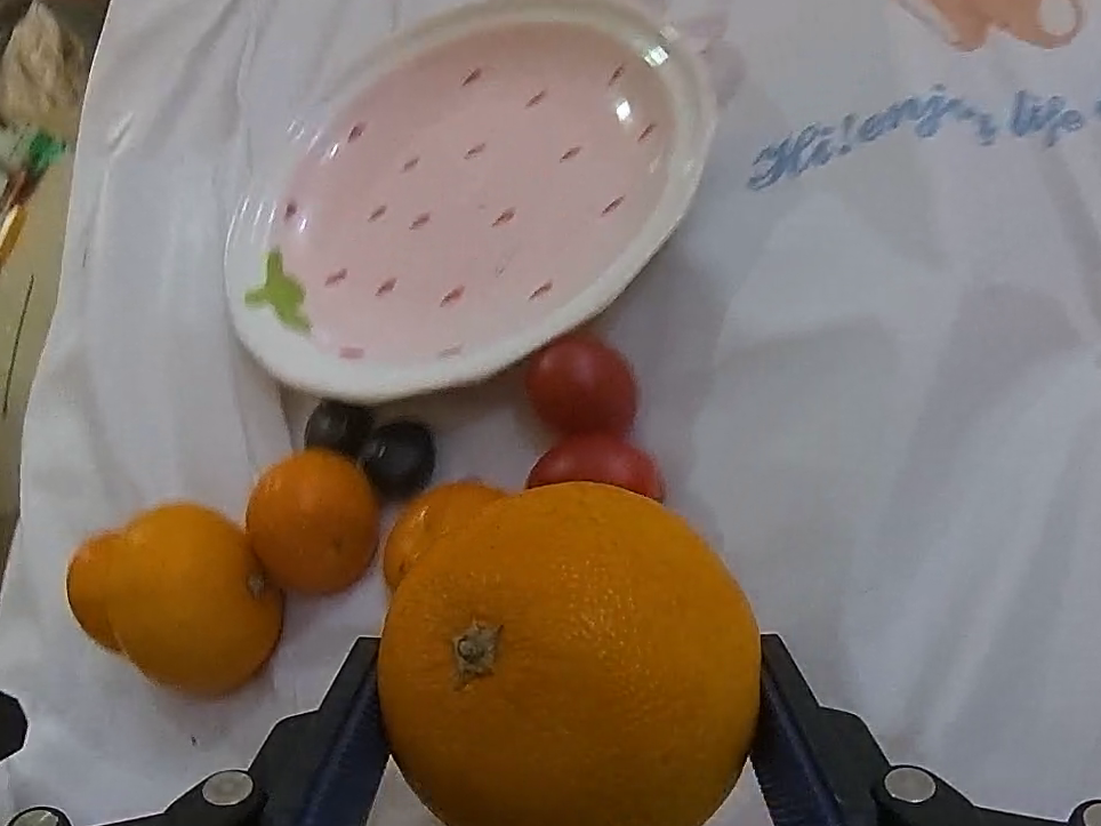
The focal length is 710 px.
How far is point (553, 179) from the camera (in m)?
0.251
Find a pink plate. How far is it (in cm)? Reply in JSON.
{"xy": [655, 55], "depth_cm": 23.0}
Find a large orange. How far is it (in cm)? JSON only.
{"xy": [569, 678], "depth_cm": 8.6}
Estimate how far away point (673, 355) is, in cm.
20.3
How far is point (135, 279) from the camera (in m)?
0.286
